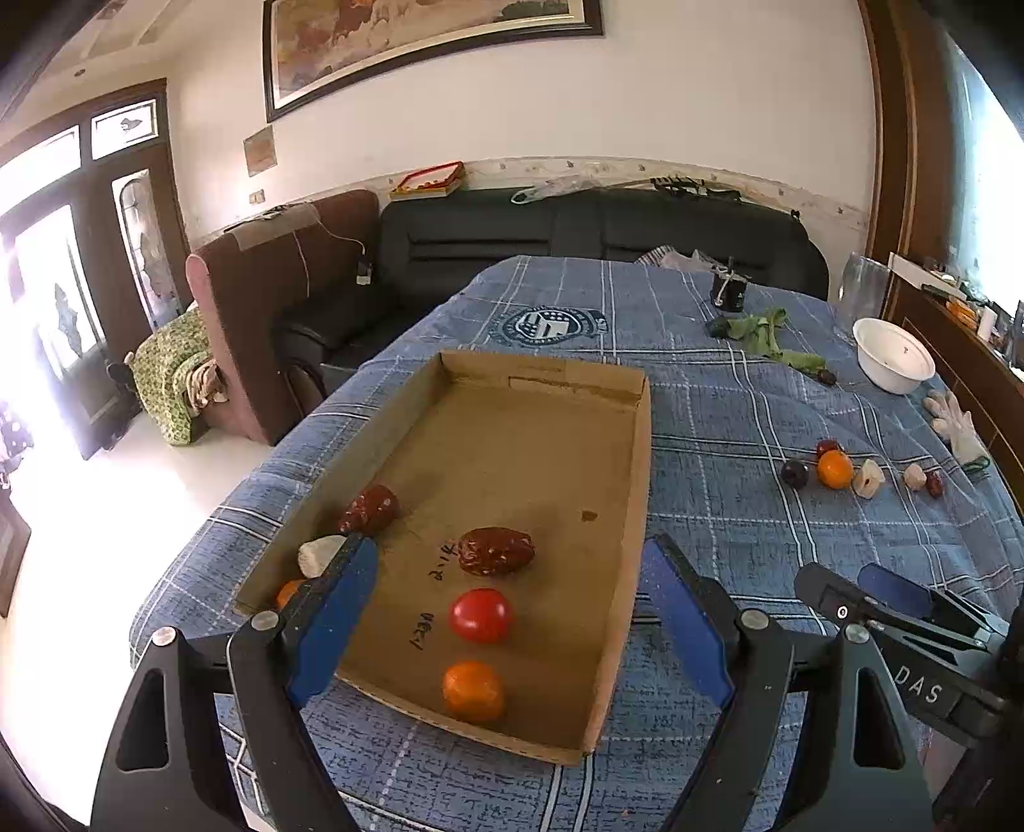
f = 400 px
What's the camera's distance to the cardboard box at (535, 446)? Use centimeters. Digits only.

31.3

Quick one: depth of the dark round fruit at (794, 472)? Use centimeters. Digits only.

25.5

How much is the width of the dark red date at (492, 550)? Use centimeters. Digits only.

2.8

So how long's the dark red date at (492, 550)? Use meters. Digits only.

0.045

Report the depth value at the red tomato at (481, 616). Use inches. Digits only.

7.1

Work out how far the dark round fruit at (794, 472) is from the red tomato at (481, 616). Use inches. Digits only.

10.3

